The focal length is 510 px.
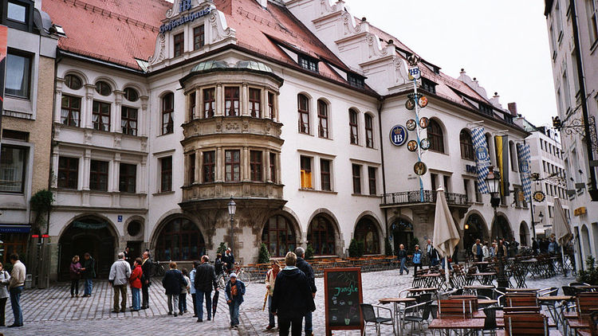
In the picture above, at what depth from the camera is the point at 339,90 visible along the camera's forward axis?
33906 millimetres

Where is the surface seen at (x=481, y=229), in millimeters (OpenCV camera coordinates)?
(15281, 5160, 42531)

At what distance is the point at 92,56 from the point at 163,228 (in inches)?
417

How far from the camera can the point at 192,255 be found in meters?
28.3

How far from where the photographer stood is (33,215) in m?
25.4

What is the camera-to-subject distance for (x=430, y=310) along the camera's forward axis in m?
10.1

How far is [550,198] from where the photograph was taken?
69312mm

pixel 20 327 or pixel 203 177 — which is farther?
pixel 203 177

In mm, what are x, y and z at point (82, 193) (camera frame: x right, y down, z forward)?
(-11815, 1371, 27797)

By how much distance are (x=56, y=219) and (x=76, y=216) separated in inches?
42.2

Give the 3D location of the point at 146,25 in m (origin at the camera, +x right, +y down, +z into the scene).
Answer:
(-10.60, -9.93, 35.34)

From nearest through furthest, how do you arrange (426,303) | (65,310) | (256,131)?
(426,303) < (65,310) < (256,131)

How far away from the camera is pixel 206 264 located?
12875mm

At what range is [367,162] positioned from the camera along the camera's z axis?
35.2m

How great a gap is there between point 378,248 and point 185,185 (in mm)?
14653

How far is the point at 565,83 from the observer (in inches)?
845

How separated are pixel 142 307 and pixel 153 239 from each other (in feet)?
47.6

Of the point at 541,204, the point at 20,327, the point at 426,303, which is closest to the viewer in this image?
the point at 426,303

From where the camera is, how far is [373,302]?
50.0 ft

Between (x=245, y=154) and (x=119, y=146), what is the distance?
8.10 metres

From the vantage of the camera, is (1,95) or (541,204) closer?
(1,95)

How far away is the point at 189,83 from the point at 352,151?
11.9 meters

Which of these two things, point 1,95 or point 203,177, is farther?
point 203,177
